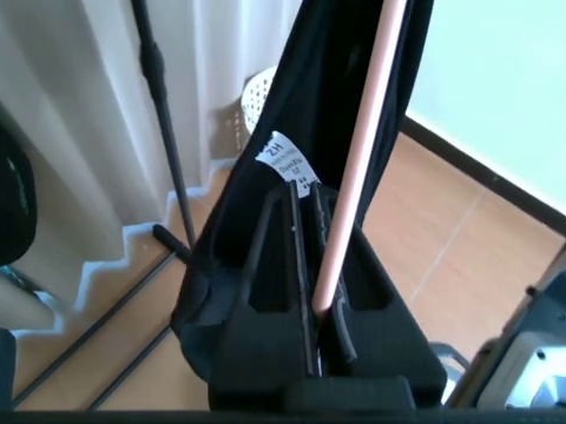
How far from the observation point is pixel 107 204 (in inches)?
41.28

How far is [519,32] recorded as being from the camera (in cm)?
116.9

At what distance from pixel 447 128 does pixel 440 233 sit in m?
0.458

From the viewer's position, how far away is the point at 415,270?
4.402ft

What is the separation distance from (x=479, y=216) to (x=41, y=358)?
155.1cm

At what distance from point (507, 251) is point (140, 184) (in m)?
1.284

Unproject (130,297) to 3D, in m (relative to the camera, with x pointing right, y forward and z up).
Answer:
(-0.480, 1.189, -0.268)

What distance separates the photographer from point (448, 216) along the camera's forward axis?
1.466 meters

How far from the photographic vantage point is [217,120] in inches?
46.14

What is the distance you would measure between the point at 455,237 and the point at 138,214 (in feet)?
3.662

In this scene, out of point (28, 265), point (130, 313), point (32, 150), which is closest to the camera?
point (32, 150)

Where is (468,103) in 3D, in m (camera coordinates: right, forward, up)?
(0.691, 1.441, 0.408)

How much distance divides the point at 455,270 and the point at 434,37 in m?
0.839

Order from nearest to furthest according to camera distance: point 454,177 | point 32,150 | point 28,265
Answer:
point 32,150 → point 28,265 → point 454,177

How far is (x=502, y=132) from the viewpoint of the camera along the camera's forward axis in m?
1.401

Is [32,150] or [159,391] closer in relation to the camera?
[32,150]

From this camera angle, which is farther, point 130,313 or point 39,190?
point 130,313

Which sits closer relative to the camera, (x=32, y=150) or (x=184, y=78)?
(x=32, y=150)

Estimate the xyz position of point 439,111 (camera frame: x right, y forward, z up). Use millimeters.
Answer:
(630, 1563, 409)

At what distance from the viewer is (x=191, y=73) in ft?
3.105

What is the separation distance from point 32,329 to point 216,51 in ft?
2.977

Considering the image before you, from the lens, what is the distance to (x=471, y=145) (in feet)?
5.027

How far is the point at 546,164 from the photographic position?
4.410 ft
